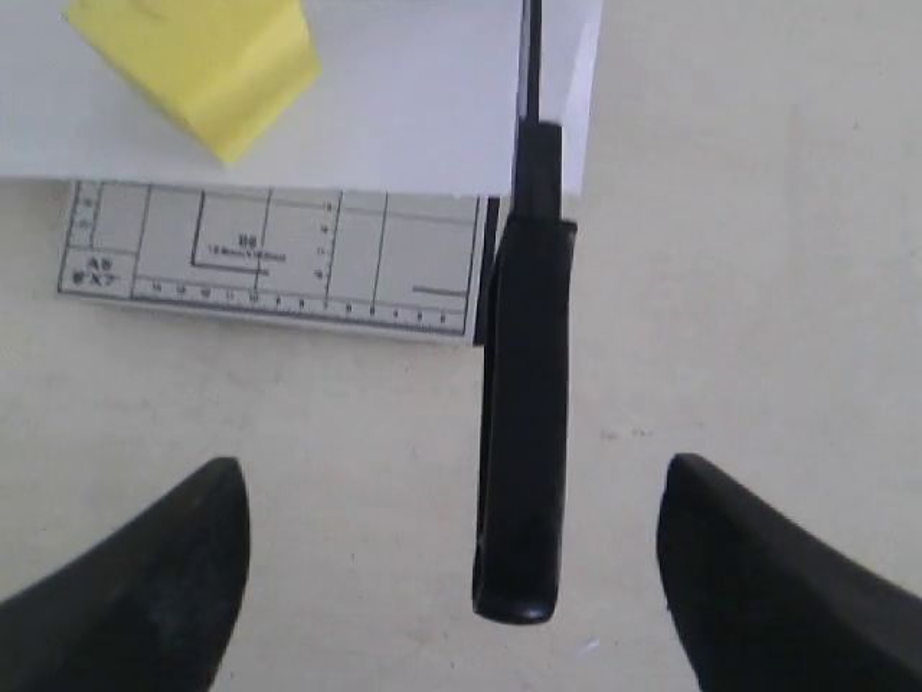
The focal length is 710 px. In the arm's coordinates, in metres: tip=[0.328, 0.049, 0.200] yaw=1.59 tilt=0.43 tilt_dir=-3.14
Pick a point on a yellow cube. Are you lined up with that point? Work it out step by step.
Yellow cube: pixel (222, 64)
Spot straight below the gripper: (446, 417)
Offset right in the picture ≈ -0.082 m
Offset up in the picture ≈ 0.129 m
Picture right, in the arm's axes = (cos(yaw), sin(yaw)) = (cos(1.59), sin(1.59)) = (-0.019, 1.000)
Picture up, in the arm's axes = (-sin(yaw), cos(yaw)) = (-1.000, -0.019)
Move = offset right · picture right + offset up · picture up = -0.082 · (-0.019, 1.000) + 0.129 · (-1.000, -0.019) = (-0.127, -0.084) m
Goal = tip + move = (0.328, 0.049) + (-0.127, -0.084) = (0.201, -0.035) m
Distance to move = √((-0.127)² + (-0.084)²) = 0.152 m
Lined up (within 0.02 m)? 0.152 ≥ 0.02, so no
